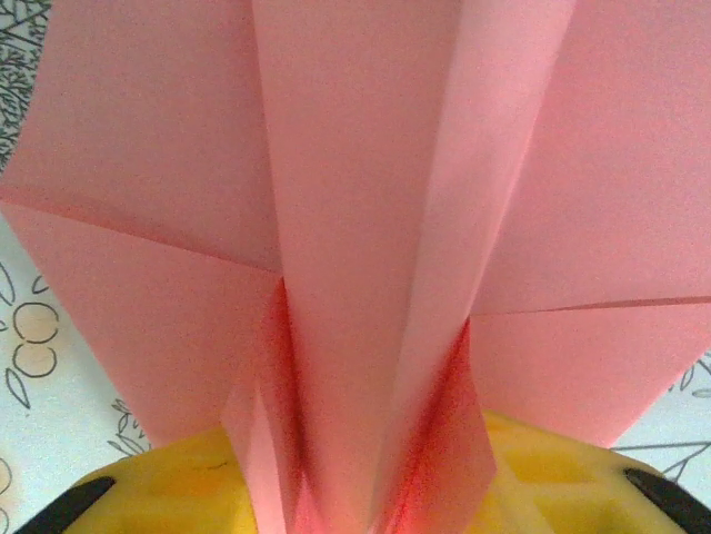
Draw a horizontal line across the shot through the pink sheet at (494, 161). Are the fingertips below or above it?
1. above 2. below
2
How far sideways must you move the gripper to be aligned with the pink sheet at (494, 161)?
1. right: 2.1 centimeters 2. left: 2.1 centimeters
1
